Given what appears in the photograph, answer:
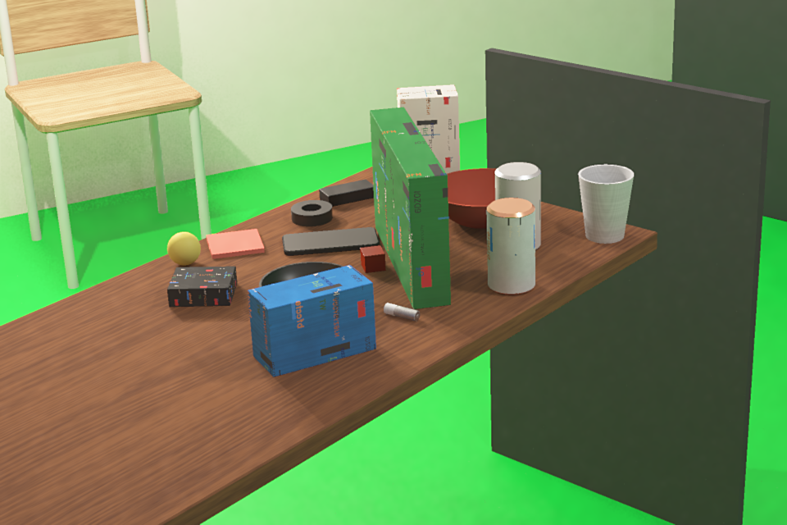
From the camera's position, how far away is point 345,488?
2.948 m

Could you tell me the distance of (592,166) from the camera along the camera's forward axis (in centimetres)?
220.0

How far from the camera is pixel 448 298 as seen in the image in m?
2.007

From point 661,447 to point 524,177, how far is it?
2.780ft

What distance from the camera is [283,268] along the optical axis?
2.072 m

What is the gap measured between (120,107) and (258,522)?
1.382 meters

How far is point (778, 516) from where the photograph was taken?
2.798 m

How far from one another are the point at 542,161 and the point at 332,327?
95.7 centimetres

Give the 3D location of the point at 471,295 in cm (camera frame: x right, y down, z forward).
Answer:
(10.8, 4.6, 203.7)

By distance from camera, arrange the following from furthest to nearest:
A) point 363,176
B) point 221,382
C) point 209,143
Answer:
point 209,143 → point 363,176 → point 221,382

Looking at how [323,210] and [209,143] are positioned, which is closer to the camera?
[323,210]

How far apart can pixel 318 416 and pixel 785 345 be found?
1.958 m

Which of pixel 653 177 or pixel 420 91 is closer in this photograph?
pixel 420 91

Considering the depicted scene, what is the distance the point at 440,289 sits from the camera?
199.9 cm

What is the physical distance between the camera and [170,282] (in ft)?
6.731

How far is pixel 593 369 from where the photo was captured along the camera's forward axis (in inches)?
109.94

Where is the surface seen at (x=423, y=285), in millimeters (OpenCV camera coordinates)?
(40, 31, 1992)
